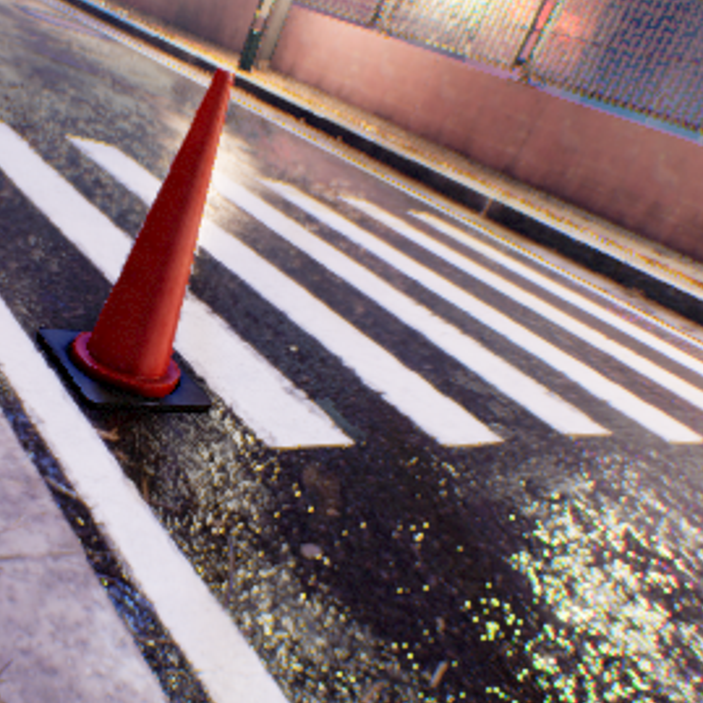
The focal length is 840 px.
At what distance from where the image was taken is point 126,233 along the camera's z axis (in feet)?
11.4

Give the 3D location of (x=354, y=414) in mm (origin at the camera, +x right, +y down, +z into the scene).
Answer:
(-15, 199, 2701)

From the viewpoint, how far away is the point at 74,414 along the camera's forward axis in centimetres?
196

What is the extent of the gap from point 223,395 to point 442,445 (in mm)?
755

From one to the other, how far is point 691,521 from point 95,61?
756cm

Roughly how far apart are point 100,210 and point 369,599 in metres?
2.45

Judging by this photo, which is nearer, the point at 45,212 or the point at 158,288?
the point at 158,288

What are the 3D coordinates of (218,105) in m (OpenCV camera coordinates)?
(-0.33, -0.59, 2.01)

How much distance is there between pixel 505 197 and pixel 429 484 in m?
6.49

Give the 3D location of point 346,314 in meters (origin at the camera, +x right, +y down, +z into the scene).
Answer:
(-0.05, -0.15, 3.66)

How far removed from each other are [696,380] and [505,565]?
3.34 meters

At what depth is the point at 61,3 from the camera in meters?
14.1

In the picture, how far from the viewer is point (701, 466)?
3.70m

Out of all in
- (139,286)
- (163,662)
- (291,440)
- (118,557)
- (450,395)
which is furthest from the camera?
(450,395)

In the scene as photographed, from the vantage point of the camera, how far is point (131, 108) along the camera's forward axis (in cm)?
657

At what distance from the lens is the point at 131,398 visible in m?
2.10

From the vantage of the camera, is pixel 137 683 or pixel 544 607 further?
pixel 544 607

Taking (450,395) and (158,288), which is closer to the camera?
(158,288)

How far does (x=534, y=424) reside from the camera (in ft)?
10.9

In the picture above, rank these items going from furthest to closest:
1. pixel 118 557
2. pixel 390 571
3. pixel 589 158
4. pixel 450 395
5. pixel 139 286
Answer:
1. pixel 589 158
2. pixel 450 395
3. pixel 139 286
4. pixel 390 571
5. pixel 118 557

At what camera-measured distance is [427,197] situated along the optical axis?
26.6 ft

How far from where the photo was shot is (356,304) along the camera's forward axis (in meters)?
3.88

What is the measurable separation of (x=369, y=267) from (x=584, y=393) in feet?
4.18
